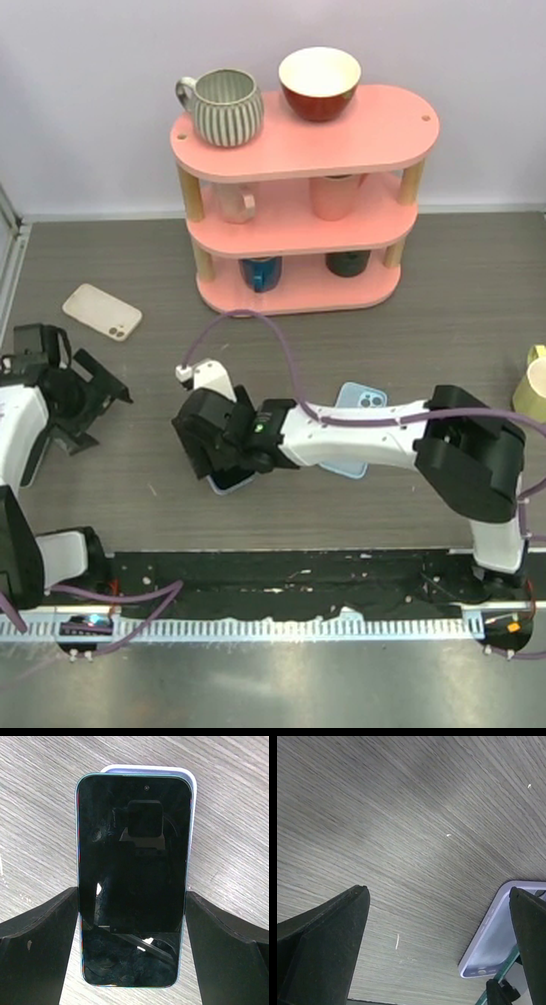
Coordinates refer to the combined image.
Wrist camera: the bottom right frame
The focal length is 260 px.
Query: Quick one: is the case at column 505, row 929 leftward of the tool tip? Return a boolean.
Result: false
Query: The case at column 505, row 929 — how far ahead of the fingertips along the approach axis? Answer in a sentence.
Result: The fingertips would draw level with the case at column 505, row 929 after a forward move of 4.9 cm.
